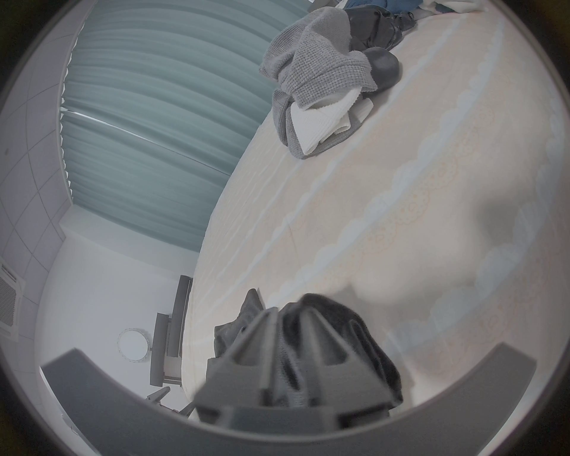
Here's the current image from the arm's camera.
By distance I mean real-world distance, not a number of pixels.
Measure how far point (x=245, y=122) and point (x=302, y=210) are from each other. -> roughly 133.2 cm
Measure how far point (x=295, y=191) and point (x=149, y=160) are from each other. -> roughly 182.1 cm
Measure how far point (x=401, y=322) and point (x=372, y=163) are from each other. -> roughly 11.5 cm
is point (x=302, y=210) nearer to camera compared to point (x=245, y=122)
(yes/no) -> yes
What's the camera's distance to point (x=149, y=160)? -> roughly 117.2 cm
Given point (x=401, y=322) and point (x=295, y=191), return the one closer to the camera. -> point (x=401, y=322)
